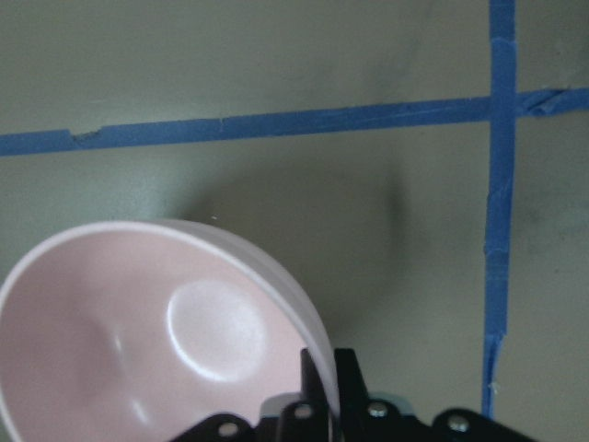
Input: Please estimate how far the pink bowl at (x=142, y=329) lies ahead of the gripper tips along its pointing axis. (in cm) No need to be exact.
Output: ~3 cm
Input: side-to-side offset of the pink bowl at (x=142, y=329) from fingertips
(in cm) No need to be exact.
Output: Left 8 cm
